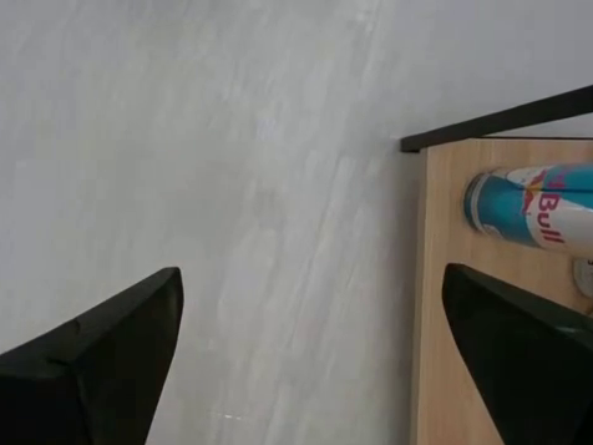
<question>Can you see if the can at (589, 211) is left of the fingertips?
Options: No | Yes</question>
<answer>No</answer>
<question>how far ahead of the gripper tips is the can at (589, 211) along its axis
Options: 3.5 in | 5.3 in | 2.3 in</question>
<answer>3.5 in</answer>
